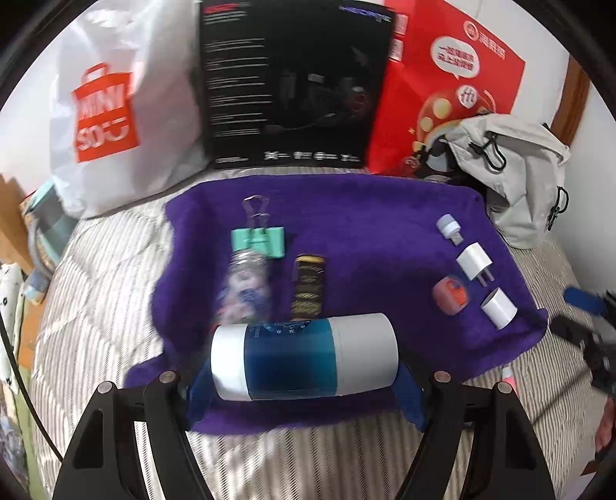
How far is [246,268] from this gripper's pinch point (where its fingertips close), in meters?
0.06

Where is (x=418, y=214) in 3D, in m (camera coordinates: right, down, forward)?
(0.132, -0.061, 0.248)

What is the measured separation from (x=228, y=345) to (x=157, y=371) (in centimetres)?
6.3

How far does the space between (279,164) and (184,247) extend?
18.1 centimetres

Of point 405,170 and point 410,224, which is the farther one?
point 405,170

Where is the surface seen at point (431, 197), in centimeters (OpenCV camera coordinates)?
(15.0, -8.2, 24.4)

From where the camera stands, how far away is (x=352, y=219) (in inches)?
9.32

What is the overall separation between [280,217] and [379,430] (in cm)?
20.4

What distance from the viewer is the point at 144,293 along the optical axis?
0.593ft

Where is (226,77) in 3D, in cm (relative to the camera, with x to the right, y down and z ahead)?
(-8.4, -20.5, 18.3)

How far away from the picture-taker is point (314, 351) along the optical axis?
0.09 metres

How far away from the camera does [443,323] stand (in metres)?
0.18

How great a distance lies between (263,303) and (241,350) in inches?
2.71

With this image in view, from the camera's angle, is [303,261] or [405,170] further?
[405,170]

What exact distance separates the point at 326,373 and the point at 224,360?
0.132 ft

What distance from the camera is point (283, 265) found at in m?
0.20

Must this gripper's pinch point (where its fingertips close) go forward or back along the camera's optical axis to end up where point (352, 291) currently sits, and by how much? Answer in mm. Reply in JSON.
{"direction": "forward", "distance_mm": 59}

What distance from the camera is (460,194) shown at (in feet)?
0.79

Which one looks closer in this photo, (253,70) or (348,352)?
(348,352)

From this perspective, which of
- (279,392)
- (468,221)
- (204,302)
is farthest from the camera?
(468,221)

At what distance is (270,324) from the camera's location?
0.10m

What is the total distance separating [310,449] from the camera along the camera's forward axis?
0.12 m

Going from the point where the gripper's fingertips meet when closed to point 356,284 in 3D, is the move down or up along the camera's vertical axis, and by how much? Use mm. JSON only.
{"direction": "up", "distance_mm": 20}

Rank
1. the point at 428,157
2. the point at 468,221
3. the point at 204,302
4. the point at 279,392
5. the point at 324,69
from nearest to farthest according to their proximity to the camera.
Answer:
1. the point at 279,392
2. the point at 204,302
3. the point at 324,69
4. the point at 468,221
5. the point at 428,157

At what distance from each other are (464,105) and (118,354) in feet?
1.50

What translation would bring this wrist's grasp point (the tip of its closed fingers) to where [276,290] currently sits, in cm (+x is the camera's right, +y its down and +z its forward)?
(-2.2, -1.6, 5.4)

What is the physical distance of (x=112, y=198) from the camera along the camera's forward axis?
0.21 meters
